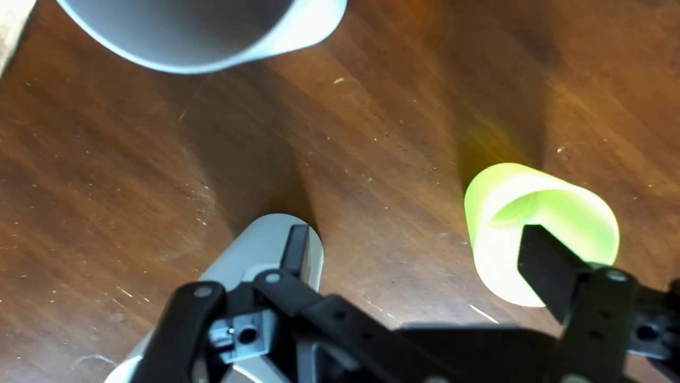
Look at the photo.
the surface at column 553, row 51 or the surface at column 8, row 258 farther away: surface at column 8, row 258
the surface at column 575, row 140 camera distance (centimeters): 28
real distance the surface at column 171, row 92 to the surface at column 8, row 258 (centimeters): 24
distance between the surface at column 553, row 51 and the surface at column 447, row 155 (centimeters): 10
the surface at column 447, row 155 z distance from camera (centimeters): 29
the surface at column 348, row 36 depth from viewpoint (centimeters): 27
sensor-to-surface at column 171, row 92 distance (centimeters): 30
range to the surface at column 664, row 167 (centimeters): 28
